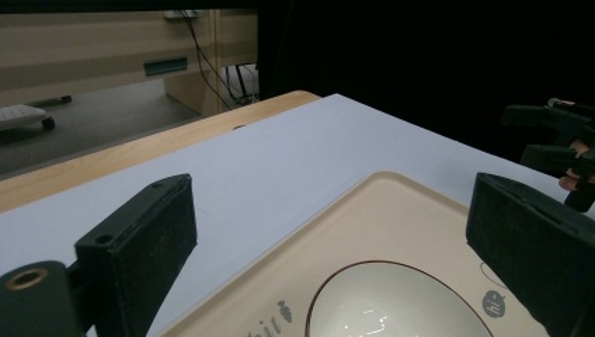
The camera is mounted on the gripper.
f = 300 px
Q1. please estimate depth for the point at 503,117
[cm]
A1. Estimated at 38.5 centimetres.

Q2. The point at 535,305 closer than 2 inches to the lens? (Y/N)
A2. N

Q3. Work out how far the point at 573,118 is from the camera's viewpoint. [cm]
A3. It's 33.6 centimetres away.

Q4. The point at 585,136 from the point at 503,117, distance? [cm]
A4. Roughly 8.3 centimetres in a straight line.

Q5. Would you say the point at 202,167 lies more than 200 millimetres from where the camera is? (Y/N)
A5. Y

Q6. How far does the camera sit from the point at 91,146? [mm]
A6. Estimated at 1339 millimetres.

